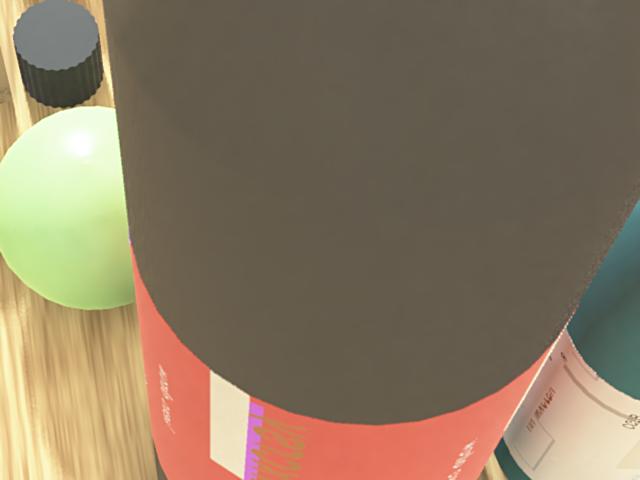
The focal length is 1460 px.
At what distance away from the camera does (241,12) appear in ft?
0.58

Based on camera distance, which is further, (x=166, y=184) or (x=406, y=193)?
(x=166, y=184)

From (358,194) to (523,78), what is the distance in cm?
2.5

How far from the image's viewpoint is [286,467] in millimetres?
284

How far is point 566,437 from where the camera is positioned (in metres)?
0.36

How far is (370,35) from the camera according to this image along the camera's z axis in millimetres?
170

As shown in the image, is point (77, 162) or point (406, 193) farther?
point (77, 162)

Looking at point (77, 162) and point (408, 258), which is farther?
point (77, 162)

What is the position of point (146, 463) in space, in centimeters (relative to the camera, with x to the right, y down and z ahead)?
(-4.8, 6.2, 40.9)

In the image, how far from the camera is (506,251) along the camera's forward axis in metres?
0.20

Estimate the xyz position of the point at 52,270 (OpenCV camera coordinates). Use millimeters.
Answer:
(-71, 8, 389)

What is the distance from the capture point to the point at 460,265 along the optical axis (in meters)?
0.20

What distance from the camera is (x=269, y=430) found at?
0.27m

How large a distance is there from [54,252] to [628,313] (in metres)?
0.16

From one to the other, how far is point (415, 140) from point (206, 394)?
0.11 m

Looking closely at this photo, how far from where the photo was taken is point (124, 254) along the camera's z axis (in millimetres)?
387

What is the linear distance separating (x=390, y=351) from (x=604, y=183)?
0.162 ft
